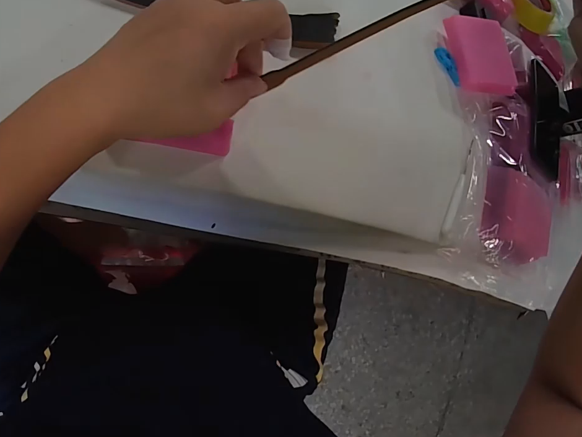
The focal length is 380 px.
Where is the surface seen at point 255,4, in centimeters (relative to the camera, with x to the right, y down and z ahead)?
(-1.2, -12.5, 19.8)

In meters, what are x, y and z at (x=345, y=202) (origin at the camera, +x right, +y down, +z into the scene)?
(0.055, -0.016, 0.375)

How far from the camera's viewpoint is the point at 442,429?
1322 mm

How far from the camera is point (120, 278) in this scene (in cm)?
53.9

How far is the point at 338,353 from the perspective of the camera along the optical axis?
1.164m

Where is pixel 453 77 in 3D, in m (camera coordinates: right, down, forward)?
(0.225, -0.180, 0.443)

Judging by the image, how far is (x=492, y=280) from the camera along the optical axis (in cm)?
44.1

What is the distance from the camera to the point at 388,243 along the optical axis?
0.429 m

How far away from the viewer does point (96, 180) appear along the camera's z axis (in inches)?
12.16

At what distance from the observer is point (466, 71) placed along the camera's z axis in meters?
0.433

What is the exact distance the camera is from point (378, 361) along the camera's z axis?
47.87 inches

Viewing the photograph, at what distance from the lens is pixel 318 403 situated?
44.07 inches
